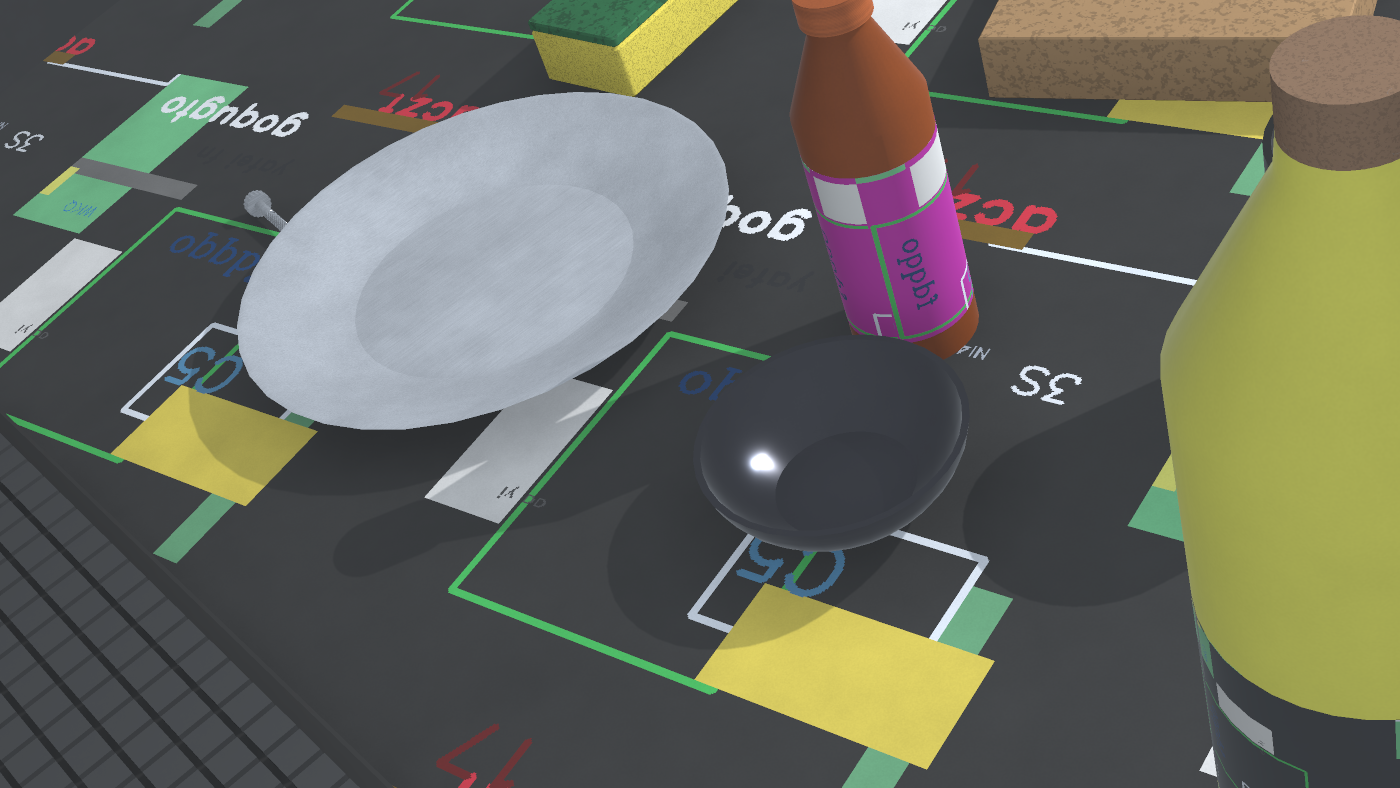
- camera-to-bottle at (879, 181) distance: 28.5 inches.
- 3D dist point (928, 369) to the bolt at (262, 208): 17.4 inches.
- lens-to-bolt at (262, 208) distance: 39.9 inches.
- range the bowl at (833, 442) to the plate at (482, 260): 9.9 inches.
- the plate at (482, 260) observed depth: 36.6 inches.
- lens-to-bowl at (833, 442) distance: 30.1 inches.
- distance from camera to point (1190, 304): 16.1 inches.
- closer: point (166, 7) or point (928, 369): Point (928, 369).
